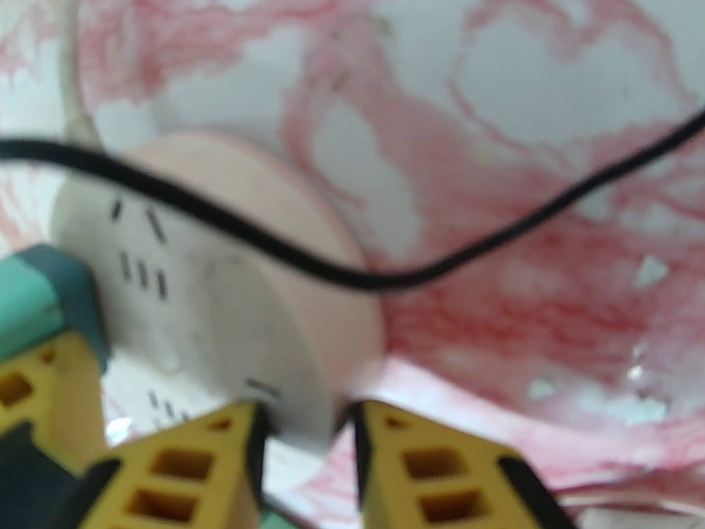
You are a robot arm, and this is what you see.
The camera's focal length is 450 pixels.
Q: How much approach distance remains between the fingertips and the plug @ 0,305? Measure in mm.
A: 5
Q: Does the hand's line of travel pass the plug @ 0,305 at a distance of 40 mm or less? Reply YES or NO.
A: NO
